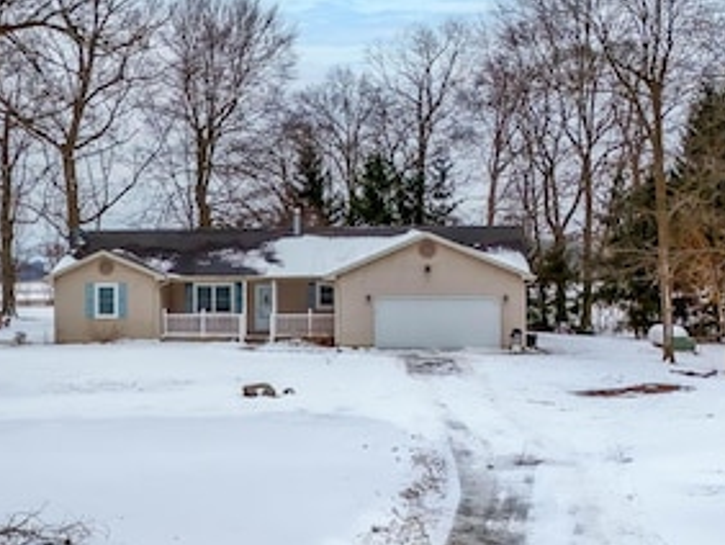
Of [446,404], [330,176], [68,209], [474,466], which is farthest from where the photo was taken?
[330,176]

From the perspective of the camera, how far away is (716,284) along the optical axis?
30163 millimetres

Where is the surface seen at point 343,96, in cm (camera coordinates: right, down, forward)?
(-98, -823, 4658)

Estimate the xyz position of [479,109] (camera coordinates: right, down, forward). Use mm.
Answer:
(4953, -7059, 43680)

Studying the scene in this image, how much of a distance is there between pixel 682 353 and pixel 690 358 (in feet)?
4.06

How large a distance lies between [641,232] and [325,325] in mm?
11145

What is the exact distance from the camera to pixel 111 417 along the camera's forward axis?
14224 mm

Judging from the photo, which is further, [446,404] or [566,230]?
[566,230]

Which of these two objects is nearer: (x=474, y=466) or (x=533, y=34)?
(x=474, y=466)

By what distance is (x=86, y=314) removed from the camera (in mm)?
30988

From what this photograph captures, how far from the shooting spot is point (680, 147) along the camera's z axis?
3169cm

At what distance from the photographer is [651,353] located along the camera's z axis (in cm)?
2915

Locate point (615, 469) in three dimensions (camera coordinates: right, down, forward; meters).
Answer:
(2.78, 2.18, 11.40)

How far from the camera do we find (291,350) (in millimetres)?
27682

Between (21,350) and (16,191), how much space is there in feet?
54.4

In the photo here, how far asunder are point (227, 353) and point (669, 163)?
52.3ft

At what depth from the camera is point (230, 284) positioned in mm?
32232

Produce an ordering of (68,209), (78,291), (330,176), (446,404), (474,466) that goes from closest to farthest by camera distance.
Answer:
(474,466) → (446,404) → (78,291) → (68,209) → (330,176)

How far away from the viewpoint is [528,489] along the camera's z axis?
10298mm

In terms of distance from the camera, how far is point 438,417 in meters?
15.6

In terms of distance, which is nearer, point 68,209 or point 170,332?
point 170,332

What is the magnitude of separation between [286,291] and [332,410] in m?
16.7

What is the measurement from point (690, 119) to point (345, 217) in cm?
1711
